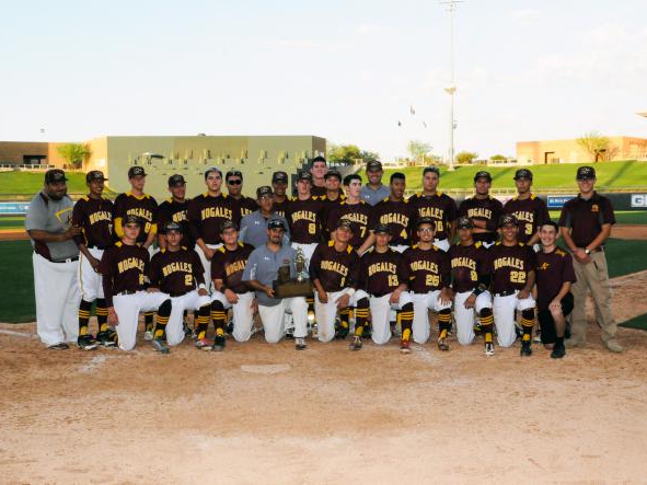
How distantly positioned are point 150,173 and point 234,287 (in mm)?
48249

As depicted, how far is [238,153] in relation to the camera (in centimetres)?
6316

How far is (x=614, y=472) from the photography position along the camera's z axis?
3877 mm

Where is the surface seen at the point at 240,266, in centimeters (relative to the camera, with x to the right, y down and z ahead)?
(-101, 29, 776)

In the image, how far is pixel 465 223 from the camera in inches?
286

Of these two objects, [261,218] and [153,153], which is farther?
[153,153]

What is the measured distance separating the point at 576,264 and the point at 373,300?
2.33 meters

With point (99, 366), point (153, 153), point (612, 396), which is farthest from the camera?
point (153, 153)

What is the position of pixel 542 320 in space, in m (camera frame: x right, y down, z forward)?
(2.43, 0.86, 7.09)

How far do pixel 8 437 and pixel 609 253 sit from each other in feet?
45.6

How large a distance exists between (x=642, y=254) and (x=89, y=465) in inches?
549

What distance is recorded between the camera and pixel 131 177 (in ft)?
25.0

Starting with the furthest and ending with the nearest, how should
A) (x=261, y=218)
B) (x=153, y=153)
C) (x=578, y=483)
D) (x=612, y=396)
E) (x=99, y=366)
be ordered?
(x=153, y=153) > (x=261, y=218) > (x=99, y=366) > (x=612, y=396) > (x=578, y=483)

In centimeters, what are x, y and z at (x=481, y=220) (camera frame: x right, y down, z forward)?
(199, -28, 805)

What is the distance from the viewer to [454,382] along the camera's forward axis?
5843mm

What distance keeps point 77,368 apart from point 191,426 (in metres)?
2.28

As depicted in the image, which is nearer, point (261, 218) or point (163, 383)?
point (163, 383)

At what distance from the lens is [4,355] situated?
22.7 ft

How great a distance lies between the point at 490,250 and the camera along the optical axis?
742 centimetres

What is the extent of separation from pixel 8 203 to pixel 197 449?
1297 inches

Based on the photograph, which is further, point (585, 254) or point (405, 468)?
point (585, 254)

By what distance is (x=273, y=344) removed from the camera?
756 centimetres

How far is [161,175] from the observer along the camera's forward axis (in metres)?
53.4
